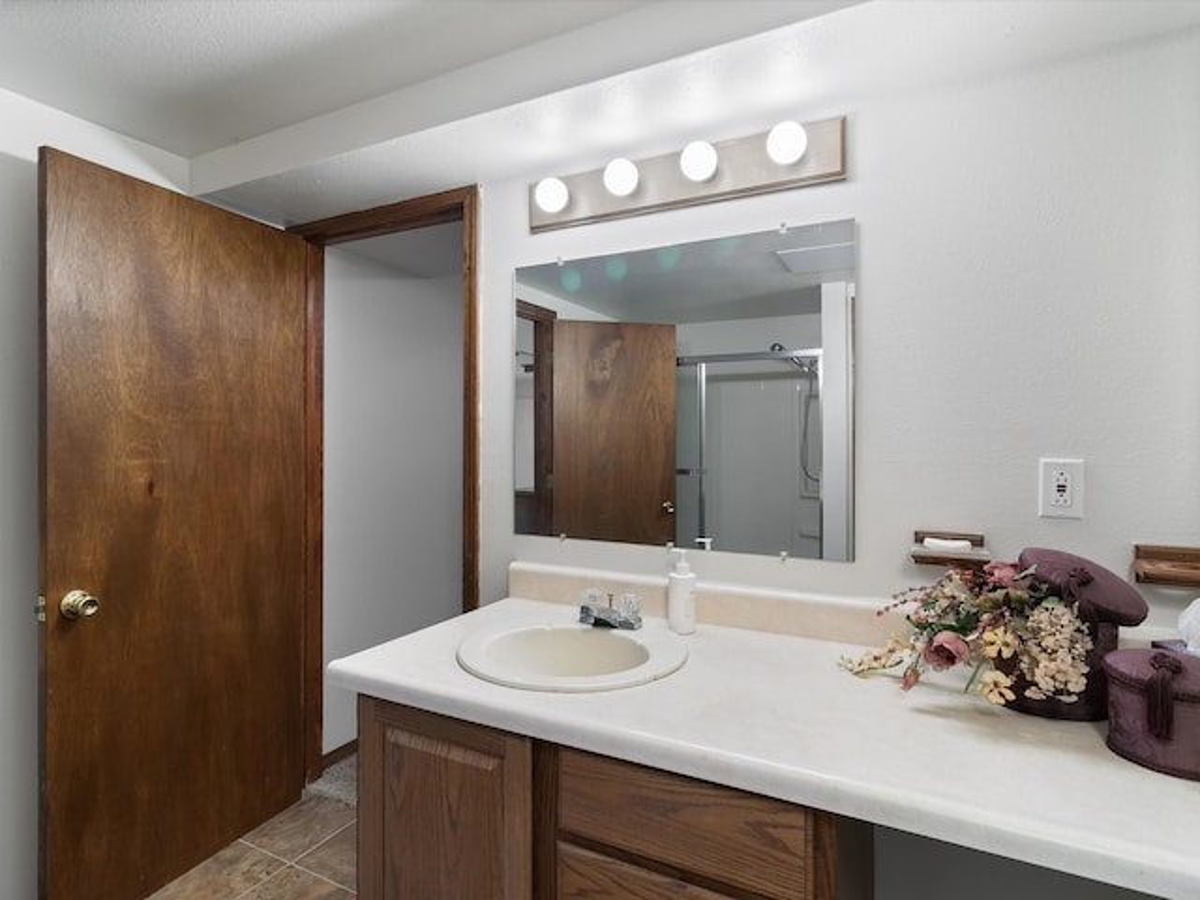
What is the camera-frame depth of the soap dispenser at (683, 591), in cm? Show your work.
Edge pixels: (681, 548), (681, 635)
Real size parallel to the image plane: about 19.4 cm
Size in the image = 635 - 548 = 87 px
Focal length: about 640 px
Distance from the camera = focal length * real size / size in the image = 640 * 19.4 / 87 = 142.7 cm
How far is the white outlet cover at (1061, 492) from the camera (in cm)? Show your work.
Edge pixels: (1061, 458), (1061, 518)
Real size parallel to the image plane: about 11.5 cm
Size in the image = 518 - 458 = 60 px
Distance from the camera = focal length * real size / size in the image = 640 * 11.5 / 60 = 122.7 cm
